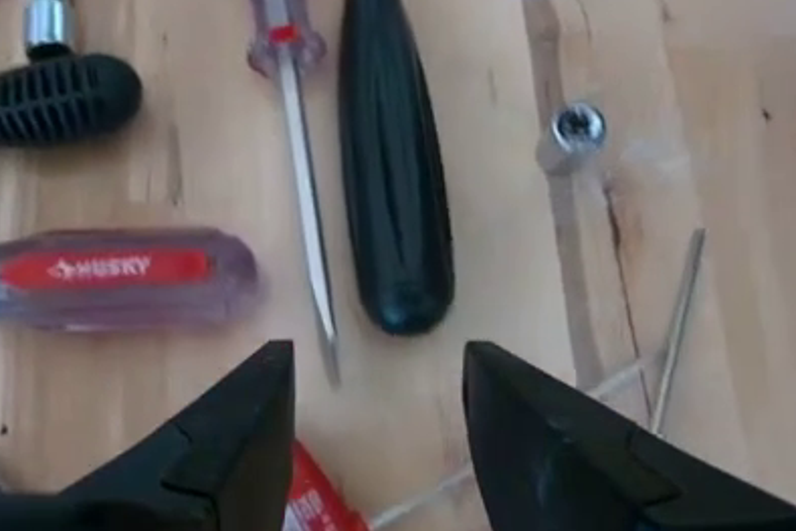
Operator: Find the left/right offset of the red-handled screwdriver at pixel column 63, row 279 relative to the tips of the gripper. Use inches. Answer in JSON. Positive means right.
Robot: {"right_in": -3}
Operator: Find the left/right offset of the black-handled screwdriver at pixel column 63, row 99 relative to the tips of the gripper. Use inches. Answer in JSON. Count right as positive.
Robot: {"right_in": -3}
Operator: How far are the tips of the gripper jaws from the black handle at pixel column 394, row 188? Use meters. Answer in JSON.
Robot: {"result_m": 0.08}
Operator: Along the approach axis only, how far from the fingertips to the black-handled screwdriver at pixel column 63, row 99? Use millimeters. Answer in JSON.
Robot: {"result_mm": 102}
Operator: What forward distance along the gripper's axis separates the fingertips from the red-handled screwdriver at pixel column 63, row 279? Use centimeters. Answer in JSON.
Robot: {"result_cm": 7}
